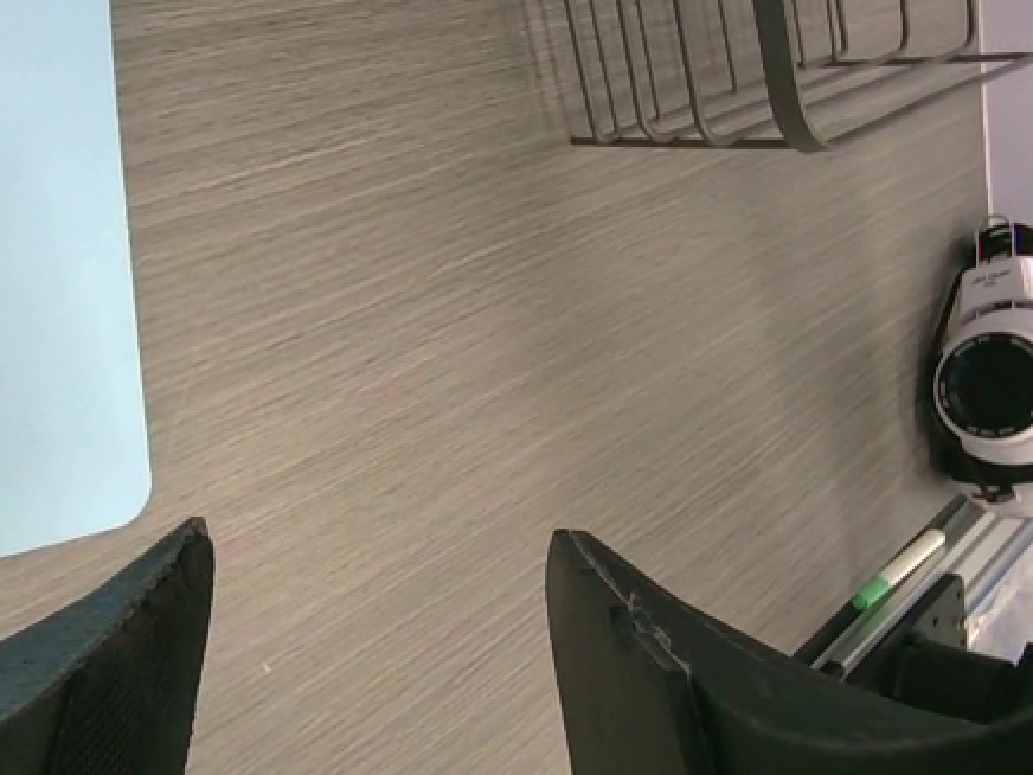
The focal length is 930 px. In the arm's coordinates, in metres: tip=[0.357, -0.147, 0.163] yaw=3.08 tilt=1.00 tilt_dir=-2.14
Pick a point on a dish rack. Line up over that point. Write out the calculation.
Dish rack: at (766, 1)
Spot straight below the gripper: (89, 473)
Error right in the image ≈ 0.165 m
Error up in the image ≈ 0.137 m
Image right, in the arm's axes = (cos(yaw), sin(yaw)) = (cos(3.08), sin(3.08)) = (-0.998, 0.062)
Image up, in the arm's axes = (-sin(yaw), cos(yaw)) = (-0.062, -0.998)
Move = error right × image right + error up × image up = 0.165 × (-0.998, 0.062) + 0.137 × (-0.062, -0.998) = (-0.173, -0.126) m
Goal = tip + move = (0.357, -0.147) + (-0.173, -0.126) = (0.184, -0.273) m
Distance to move = √((-0.173)² + (-0.126)²) = 0.214 m
Lined up already (within 0.02 m)? 0.214 ≥ 0.02, so no
